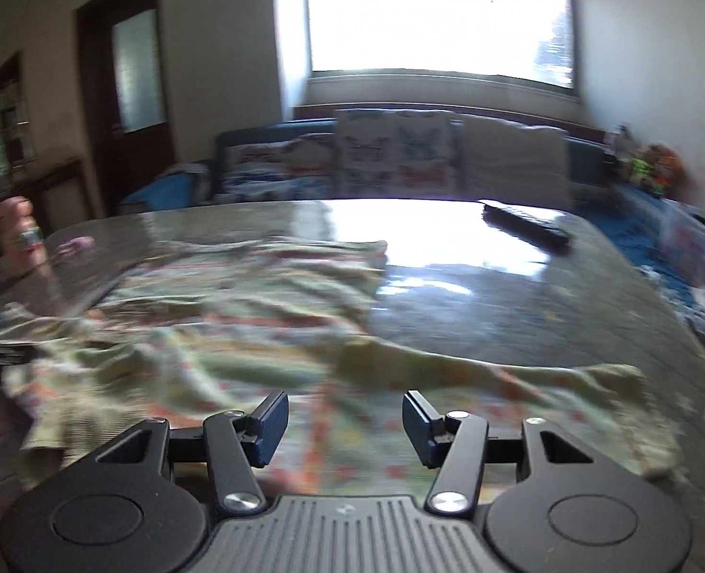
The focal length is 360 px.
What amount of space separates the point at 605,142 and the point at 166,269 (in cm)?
245.9

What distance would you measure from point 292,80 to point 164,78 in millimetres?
839

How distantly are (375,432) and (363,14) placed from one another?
111.53 inches

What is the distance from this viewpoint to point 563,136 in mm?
1511

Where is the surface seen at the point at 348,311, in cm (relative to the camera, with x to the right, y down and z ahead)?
(-0.4, 2.1, 30.5)

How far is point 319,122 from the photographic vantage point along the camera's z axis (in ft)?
5.765

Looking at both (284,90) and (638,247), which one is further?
(284,90)

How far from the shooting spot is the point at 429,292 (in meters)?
0.342

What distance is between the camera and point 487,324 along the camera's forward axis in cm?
29.4

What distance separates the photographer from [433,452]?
0.086 meters

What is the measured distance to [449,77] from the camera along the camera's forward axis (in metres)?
2.138

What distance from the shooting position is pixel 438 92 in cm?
219.8

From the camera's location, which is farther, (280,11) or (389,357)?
(280,11)

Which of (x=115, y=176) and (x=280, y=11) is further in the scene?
(x=115, y=176)

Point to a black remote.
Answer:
(527, 223)

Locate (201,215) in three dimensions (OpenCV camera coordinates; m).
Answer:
(-0.271, -0.132, 0.592)

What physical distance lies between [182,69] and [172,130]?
0.414 meters

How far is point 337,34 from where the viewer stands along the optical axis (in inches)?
85.69
